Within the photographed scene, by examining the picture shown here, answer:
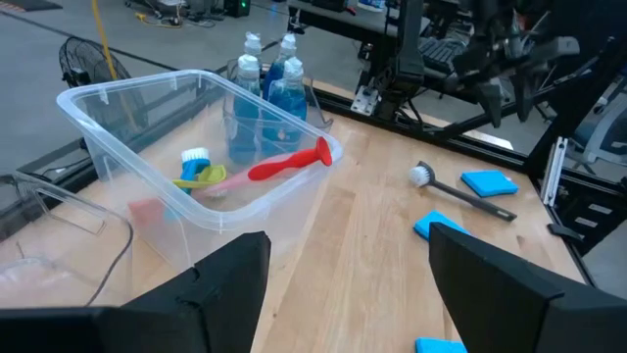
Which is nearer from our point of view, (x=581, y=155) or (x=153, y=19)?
(x=581, y=155)

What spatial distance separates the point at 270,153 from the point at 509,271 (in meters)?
0.378

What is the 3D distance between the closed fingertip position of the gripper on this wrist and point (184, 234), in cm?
24.6

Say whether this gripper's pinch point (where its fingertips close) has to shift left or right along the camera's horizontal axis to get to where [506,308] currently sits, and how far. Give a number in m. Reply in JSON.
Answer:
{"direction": "right", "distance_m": 0.031}

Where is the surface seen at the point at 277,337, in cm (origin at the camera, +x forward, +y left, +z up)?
(31.7, 3.8, -15.9)

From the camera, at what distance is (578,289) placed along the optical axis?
0.199 feet

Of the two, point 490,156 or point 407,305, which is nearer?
point 407,305

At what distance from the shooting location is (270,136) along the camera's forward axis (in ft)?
1.360

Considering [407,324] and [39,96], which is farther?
[39,96]

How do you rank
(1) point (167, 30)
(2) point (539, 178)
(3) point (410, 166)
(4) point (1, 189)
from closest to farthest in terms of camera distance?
(4) point (1, 189) → (3) point (410, 166) → (2) point (539, 178) → (1) point (167, 30)

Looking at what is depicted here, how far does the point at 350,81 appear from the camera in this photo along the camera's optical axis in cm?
325.2

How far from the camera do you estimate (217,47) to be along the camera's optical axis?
360.4 centimetres

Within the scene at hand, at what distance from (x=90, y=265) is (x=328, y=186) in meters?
0.340

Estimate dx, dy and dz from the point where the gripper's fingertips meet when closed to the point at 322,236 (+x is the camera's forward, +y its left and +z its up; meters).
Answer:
(0.331, 0.001, -0.060)

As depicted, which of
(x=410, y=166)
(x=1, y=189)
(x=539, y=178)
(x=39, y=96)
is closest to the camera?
(x=1, y=189)

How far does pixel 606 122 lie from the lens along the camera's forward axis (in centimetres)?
208.6

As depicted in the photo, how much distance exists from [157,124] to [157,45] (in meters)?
3.475

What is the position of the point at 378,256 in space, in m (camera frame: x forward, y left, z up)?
(0.434, -0.086, -0.105)

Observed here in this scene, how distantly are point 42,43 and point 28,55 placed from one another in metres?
0.297

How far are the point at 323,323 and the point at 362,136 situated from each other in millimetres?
456

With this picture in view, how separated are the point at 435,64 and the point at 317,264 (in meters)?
0.917

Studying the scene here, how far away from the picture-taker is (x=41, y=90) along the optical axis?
2.161 metres

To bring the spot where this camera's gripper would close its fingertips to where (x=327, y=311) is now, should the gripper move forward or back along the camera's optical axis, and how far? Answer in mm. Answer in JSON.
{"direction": "forward", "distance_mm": 242}

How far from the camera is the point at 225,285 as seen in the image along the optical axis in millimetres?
69

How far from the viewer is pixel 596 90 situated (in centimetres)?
61.3

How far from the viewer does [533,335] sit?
0.197 feet

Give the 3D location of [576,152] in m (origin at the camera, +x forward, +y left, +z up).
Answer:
(2.215, -1.842, 0.191)
